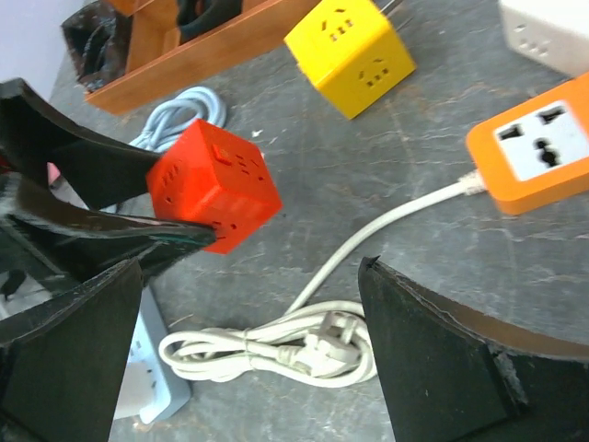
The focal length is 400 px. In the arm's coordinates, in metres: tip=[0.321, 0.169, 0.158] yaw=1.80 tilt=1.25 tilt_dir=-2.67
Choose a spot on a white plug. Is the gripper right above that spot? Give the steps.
White plug: pixel (571, 34)
Going straight down, the gripper lands at: (384, 298)
Error right in the picture ≈ 0.120 m
Error up in the picture ≈ 0.114 m
Picture right, in the arm's axes = (cos(yaw), sin(yaw)) = (cos(1.80), sin(1.80)) = (-0.227, 0.974)
Picture up, in the arm's axes = (-sin(yaw), cos(yaw)) = (-0.974, -0.227)
Move = error right · picture right + error up · picture up = 0.120 · (-0.227, 0.974) + 0.114 · (-0.974, -0.227) = (-0.138, 0.091) m
Target = tip + move = (0.321, 0.169) + (-0.138, 0.091) = (0.183, 0.260) m
Distance to move = √((-0.138)² + 0.091²) = 0.165 m
Lined up (within 0.02 m)? 0.165 ≥ 0.02, so no
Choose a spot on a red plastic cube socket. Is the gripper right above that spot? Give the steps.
Red plastic cube socket: pixel (211, 186)
Going straight down, the gripper lands at: (384, 298)
Error right in the picture ≈ -0.055 m
Error up in the picture ≈ 0.057 m
Picture right, in the arm's axes = (cos(yaw), sin(yaw)) = (cos(1.80), sin(1.80)) = (-0.227, 0.974)
Picture up, in the arm's axes = (-sin(yaw), cos(yaw)) = (-0.974, -0.227)
Move = error right · picture right + error up · picture up = -0.055 · (-0.227, 0.974) + 0.057 · (-0.974, -0.227) = (-0.043, -0.067) m
Target = tip + move = (0.321, 0.169) + (-0.043, -0.067) = (0.278, 0.102) m
Distance to move = √((-0.043)² + (-0.067)²) = 0.080 m
Lined up (within 0.02 m)? 0.080 ≥ 0.02, so no
